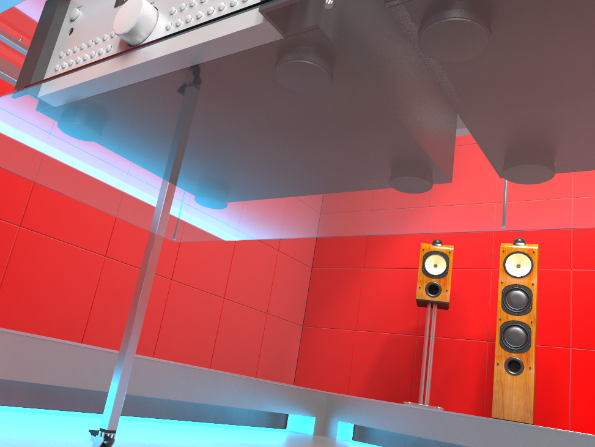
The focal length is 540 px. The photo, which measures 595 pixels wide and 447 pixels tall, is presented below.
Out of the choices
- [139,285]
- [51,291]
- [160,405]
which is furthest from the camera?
[51,291]

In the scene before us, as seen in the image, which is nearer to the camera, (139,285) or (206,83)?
(206,83)

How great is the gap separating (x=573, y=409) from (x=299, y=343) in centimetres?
204

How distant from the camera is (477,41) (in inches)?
16.1

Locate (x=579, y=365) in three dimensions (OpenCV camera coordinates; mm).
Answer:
(1706, 861, 3297)

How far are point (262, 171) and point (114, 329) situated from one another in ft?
8.40

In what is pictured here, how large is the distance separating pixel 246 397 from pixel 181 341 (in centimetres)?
88

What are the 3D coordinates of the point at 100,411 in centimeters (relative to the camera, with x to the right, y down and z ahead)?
(-81, 77, 223)

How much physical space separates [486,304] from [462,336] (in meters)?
0.27

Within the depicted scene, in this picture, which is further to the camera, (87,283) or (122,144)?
(87,283)

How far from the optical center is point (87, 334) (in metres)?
2.86

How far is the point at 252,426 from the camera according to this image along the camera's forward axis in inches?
118

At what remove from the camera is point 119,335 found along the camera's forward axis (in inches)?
119

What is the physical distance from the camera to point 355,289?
434 centimetres

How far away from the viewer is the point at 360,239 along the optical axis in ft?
14.7

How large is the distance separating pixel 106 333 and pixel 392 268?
2200 millimetres

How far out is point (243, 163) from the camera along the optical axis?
0.70 m

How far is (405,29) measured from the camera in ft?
1.34

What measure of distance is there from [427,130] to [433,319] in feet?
9.83

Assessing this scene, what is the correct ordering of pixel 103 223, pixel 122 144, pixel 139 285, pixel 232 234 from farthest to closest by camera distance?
pixel 103 223 > pixel 139 285 > pixel 232 234 > pixel 122 144

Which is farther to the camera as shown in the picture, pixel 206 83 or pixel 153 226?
pixel 153 226

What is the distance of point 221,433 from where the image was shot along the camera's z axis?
7.44 ft

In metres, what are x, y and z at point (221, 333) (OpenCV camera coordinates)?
(-0.52, 0.75, 3.70)
